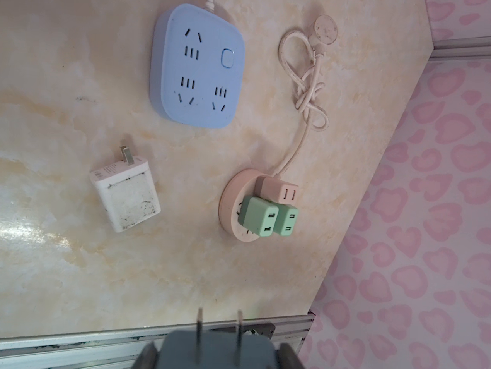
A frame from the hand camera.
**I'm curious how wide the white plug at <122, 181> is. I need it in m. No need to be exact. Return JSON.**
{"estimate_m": 0.05}

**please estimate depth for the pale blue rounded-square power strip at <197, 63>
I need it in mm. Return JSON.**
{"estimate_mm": 254}

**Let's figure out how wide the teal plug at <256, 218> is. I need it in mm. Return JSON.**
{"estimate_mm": 50}

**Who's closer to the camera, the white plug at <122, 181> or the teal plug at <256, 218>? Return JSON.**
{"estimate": "white plug"}

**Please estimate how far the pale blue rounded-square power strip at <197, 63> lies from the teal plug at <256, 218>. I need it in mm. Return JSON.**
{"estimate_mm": 182}

